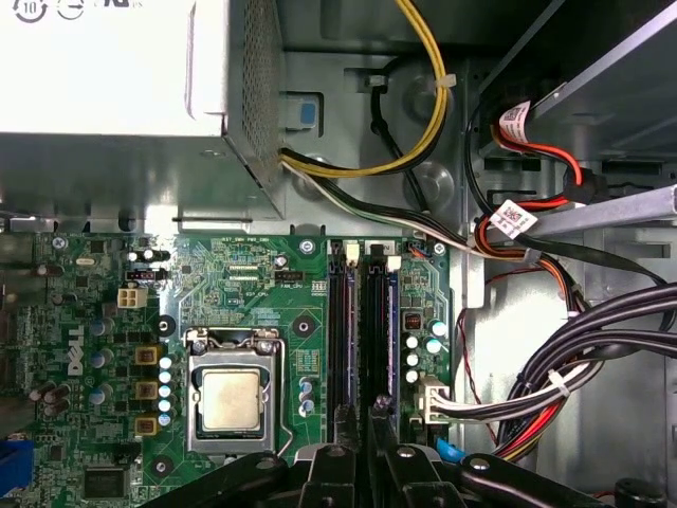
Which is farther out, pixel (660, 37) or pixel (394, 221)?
Probably pixel (394, 221).
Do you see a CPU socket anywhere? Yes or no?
Yes.
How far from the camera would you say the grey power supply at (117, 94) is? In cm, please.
8.7 cm.
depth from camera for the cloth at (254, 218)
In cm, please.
I can't spot any cloth.
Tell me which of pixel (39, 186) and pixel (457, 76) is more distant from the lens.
Pixel (457, 76) is further away.
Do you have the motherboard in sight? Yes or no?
Yes.
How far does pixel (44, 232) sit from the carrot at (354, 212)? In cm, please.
I'd need a view that shows the carrot, and this one doesn't.
